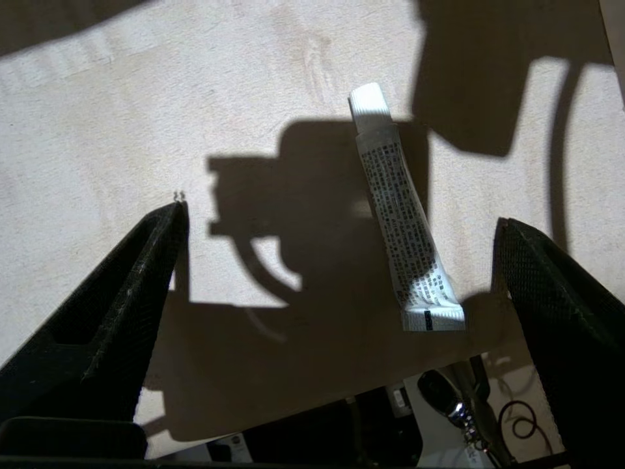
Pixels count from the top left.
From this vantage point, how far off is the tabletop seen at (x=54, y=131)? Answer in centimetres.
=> 12.2
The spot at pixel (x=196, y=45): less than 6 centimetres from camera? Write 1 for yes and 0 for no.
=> 0
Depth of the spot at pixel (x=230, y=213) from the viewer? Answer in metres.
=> 0.128
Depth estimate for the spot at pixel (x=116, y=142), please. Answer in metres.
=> 0.124
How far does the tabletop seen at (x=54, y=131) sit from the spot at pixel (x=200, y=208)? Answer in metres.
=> 0.048
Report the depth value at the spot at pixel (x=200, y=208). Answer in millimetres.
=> 127
